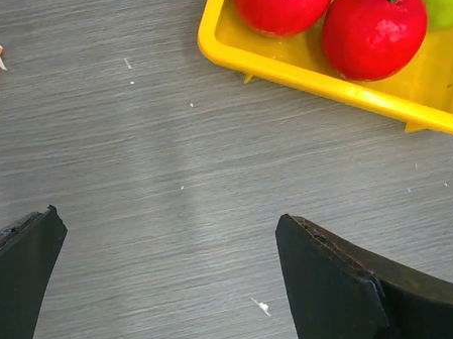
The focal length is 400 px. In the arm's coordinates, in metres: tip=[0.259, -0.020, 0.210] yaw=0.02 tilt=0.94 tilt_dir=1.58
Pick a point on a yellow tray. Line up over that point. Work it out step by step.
Yellow tray: pixel (445, 91)
Where the gripper would land: (166, 208)
Error right in the picture: about 0.251 m
Error up in the picture: about 0.106 m
Picture right, in the arm's axes = (cos(yaw), sin(yaw)) = (cos(0.02), sin(0.02)) = (1.000, 0.020)
Picture up, in the arm's axes = (-sin(yaw), cos(yaw)) = (-0.020, 1.000)
Move = error right * picture right + error up * picture up = 0.251 * (1.000, 0.020) + 0.106 * (-0.020, 1.000) = (0.249, 0.111) m
Goal = tip + move = (0.259, -0.020) + (0.249, 0.111) = (0.508, 0.091) m
Length of the move = sqrt(0.249^2 + 0.111^2) = 0.273 m
Lined up already (within 0.02 m)? 0.273 >= 0.02, so no
